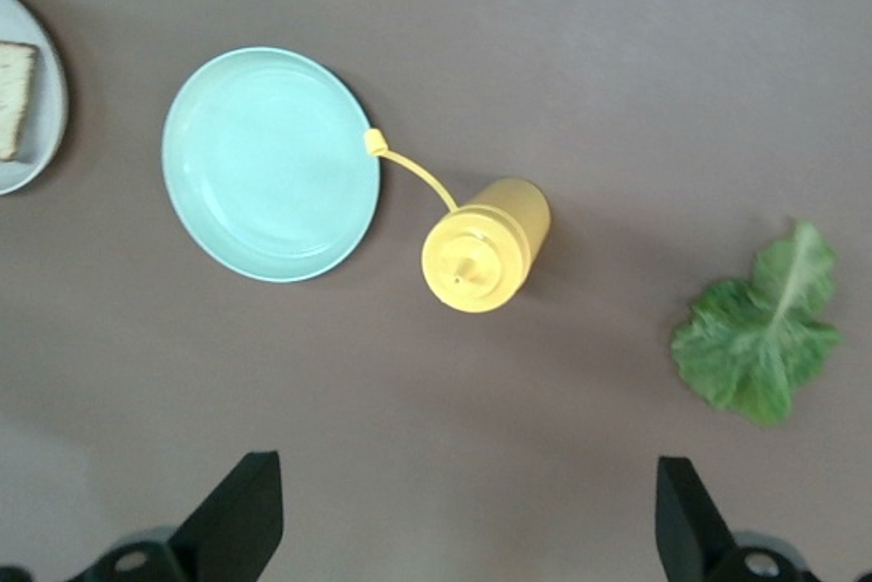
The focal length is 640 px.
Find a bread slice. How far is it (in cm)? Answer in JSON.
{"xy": [9, 62], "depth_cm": 57.4}
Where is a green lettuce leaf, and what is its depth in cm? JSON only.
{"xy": [750, 344], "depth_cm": 50.8}
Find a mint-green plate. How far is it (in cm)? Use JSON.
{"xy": [273, 179], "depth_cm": 56.1}
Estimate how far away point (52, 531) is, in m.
0.705
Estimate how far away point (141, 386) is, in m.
0.642
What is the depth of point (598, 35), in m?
0.495
